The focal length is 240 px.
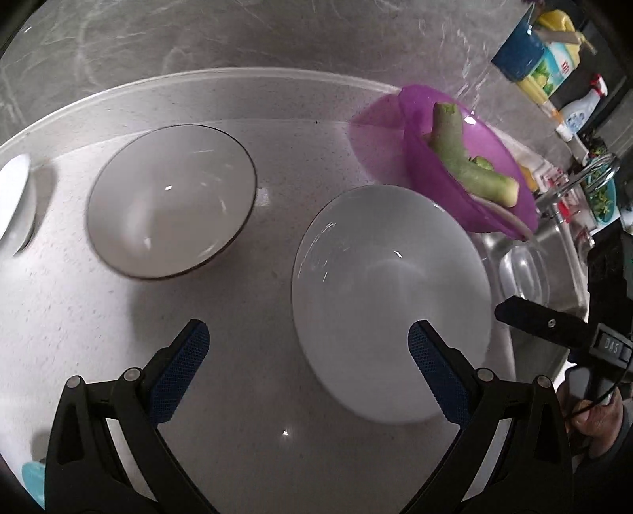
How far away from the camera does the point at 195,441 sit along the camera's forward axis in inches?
4.63

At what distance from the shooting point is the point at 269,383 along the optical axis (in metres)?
0.147

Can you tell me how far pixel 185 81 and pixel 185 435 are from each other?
1.048ft

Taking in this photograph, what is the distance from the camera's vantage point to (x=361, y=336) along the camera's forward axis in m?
0.174

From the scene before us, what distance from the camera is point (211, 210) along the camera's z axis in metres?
0.180

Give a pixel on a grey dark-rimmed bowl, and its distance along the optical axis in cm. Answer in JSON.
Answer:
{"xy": [170, 202], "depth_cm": 17.0}

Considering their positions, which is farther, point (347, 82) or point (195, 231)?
point (347, 82)

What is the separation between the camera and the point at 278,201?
19.9 centimetres

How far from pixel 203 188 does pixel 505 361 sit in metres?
0.359

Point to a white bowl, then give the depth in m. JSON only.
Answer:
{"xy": [392, 301], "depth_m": 0.191}

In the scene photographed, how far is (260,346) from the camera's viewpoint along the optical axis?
155 millimetres

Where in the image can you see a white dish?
(16, 206)

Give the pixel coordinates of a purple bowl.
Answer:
(422, 163)

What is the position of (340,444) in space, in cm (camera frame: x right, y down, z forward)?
(2.1, 13.9, 14.0)

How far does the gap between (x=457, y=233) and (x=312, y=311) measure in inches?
5.52

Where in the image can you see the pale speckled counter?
(79,316)

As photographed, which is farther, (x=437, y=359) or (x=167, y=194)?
(x=167, y=194)

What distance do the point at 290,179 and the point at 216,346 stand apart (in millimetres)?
153

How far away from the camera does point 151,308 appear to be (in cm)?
14.3

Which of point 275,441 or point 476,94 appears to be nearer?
point 275,441

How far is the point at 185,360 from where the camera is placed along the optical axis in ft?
0.258

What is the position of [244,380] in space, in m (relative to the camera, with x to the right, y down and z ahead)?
(-0.045, 0.083, 0.144)
